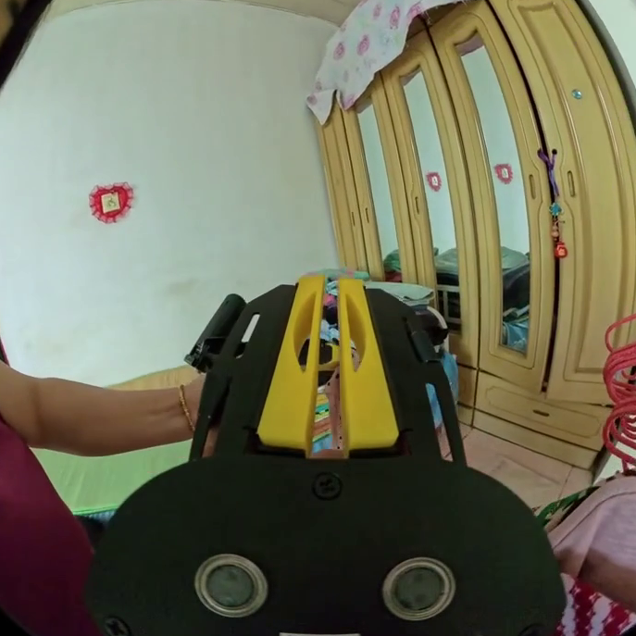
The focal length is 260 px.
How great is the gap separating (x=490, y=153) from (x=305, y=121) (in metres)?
1.729

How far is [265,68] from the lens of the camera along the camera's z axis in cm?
166.5

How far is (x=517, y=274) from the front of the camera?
120.0 centimetres

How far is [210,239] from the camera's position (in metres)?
1.998

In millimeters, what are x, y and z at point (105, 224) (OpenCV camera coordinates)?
(-1763, -701, 1612)

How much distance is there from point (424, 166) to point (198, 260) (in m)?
1.904

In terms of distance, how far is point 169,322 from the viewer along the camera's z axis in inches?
80.32

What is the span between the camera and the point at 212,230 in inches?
78.15

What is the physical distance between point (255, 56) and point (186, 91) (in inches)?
30.00

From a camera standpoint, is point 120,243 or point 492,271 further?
point 120,243

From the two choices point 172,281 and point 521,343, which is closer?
point 521,343

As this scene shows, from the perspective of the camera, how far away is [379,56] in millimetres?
1144

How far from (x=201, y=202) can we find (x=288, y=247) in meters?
0.864

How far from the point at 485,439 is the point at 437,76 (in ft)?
8.210

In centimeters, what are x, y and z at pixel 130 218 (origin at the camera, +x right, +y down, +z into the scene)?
(-154.3, -75.6, 169.4)

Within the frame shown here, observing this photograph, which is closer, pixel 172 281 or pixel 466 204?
pixel 466 204

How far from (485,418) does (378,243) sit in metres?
1.603

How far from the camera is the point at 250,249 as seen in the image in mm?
2150

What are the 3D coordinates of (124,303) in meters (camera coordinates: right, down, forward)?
(-1.640, -0.078, 1.847)

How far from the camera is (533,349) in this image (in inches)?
46.28

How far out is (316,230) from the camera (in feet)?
7.686
